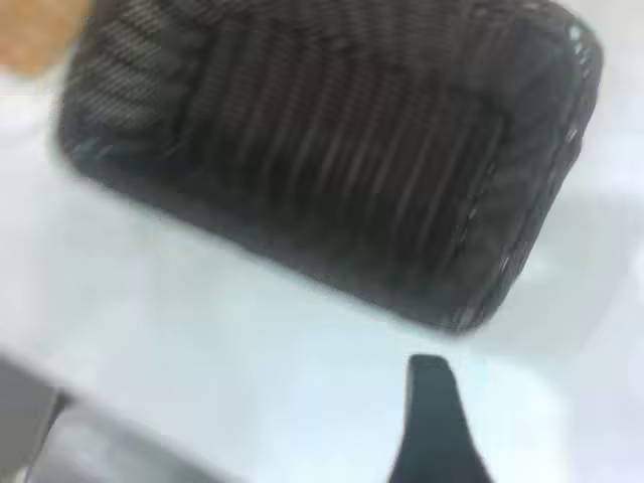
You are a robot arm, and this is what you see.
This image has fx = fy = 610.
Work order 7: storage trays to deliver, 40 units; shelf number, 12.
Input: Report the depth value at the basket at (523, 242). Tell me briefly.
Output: 32.4 cm from the camera.
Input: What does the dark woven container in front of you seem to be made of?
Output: It seems to be made of woven plastic or wicker-like strands.
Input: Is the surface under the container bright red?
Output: No, the surface under it is white or very pale, not bright red.
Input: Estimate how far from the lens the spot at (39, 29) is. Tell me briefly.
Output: 49.6 cm from the camera.
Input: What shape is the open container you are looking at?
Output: It is roughly rectangular with rounded corners.
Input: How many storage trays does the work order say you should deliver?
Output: The work order says to deliver 40 units.
